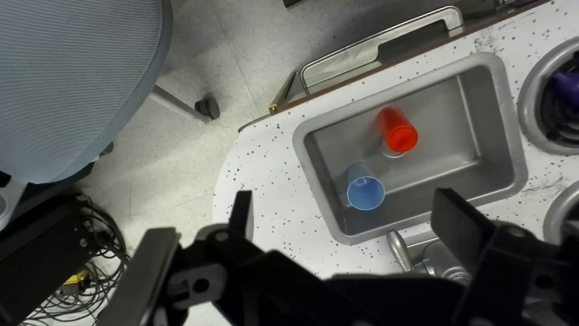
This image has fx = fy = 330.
required jaw opening for the light-blue cup at (364, 193) = 50 mm.
